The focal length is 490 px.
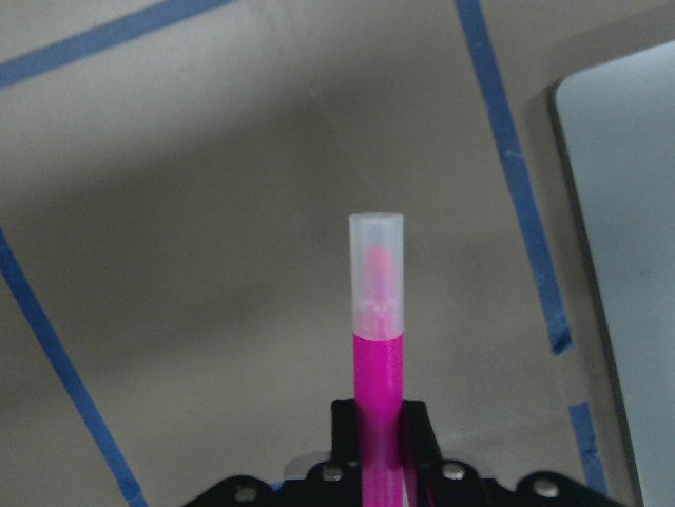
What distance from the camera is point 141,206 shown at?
0.226 m

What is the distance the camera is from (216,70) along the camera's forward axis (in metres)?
0.211

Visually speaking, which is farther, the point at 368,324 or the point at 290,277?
the point at 290,277

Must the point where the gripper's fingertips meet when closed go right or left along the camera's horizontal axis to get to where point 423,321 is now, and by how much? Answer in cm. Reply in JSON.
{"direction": "right", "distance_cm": 2.8}

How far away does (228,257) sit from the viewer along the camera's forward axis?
0.232 metres

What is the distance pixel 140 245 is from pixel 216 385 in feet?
0.260

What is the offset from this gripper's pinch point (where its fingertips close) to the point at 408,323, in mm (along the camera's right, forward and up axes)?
(21, 78, 24)

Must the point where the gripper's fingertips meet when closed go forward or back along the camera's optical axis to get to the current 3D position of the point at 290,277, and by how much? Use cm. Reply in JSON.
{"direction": "forward", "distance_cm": 7.4}

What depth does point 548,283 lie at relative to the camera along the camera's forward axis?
23.2 cm

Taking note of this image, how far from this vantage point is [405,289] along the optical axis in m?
0.234

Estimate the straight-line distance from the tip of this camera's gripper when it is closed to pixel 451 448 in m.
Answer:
0.116

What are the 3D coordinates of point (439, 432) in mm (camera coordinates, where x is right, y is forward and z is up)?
(51, 254, -92)

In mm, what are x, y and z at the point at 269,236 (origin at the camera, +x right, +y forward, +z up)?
(-33, 229, 9)

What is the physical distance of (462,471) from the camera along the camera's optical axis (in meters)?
0.112

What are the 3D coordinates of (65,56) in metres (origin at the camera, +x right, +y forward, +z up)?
(-0.118, 0.210, 0.086)

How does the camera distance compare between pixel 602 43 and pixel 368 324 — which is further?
pixel 602 43

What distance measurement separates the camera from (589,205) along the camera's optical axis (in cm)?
21.4

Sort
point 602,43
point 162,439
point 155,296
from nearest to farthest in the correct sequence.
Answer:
point 602,43 → point 155,296 → point 162,439

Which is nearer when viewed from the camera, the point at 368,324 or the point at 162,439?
the point at 368,324

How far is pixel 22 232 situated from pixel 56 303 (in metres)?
0.037

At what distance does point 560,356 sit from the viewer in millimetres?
241

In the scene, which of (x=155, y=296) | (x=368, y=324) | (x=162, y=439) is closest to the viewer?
(x=368, y=324)

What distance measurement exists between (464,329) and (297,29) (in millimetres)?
156

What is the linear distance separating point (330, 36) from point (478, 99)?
2.71 inches

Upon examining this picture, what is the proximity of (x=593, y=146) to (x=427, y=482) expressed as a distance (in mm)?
164

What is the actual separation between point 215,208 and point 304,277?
0.171 ft

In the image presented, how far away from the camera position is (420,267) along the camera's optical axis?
0.231 m
